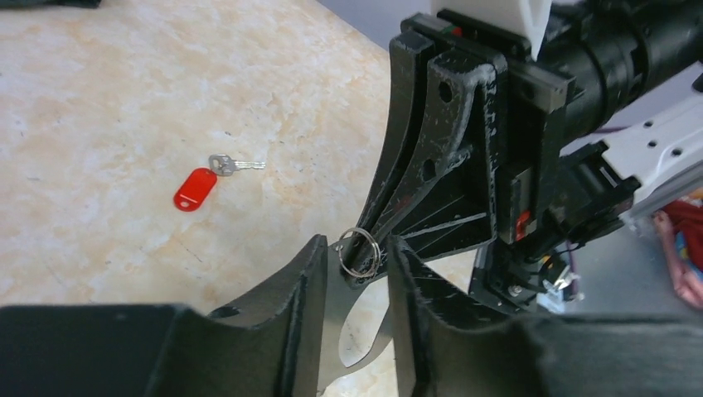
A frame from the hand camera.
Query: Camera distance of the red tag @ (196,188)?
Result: 30.9 centimetres
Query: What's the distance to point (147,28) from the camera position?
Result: 39.9 centimetres
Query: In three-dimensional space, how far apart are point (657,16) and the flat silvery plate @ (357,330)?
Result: 27.6 centimetres
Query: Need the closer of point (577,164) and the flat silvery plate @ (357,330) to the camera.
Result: the flat silvery plate @ (357,330)
